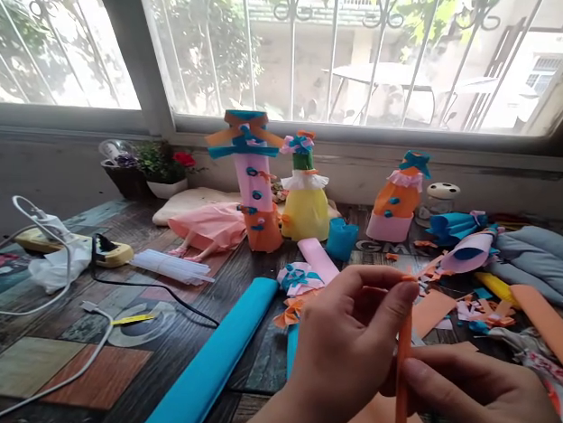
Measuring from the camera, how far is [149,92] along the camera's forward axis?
741mm

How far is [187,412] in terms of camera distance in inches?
9.35

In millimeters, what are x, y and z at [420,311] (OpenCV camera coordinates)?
(201, 191, 362)

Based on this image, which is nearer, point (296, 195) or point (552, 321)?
point (552, 321)

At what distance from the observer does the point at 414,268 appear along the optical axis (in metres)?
0.47

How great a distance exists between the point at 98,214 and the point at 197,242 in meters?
0.30

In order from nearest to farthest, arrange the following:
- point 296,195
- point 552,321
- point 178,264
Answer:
1. point 552,321
2. point 178,264
3. point 296,195

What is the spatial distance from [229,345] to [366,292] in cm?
21.8

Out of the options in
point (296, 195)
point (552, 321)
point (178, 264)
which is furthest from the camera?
point (296, 195)

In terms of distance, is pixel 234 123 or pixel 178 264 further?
pixel 178 264

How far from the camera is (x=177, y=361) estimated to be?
1.028 feet

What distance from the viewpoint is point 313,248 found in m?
0.52

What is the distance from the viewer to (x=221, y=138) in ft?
1.39

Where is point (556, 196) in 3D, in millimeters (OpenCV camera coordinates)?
(676, -53, 635)

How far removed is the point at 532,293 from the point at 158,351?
52.0 centimetres

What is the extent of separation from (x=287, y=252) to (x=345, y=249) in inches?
4.48

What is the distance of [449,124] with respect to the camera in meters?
3.53

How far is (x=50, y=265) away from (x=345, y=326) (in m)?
0.52

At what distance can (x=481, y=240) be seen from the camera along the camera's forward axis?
431 mm

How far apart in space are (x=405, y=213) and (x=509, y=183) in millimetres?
366

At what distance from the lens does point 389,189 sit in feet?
1.71

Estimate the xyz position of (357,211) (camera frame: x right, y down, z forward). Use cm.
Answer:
(20.2, -0.1, 73.4)

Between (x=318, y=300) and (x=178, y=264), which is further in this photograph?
(x=178, y=264)
